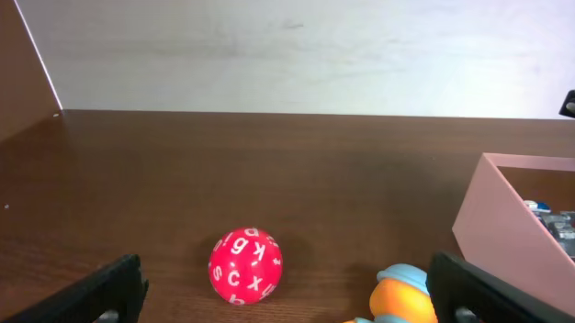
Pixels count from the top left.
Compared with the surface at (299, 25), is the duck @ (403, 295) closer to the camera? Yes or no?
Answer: yes
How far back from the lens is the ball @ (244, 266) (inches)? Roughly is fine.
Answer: 9 in
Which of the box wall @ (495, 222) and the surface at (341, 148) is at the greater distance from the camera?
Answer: the surface at (341, 148)
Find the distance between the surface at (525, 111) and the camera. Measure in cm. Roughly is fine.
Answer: 58 cm
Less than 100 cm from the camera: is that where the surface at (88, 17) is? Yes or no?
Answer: yes
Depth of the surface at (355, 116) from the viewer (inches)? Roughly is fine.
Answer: 24 in
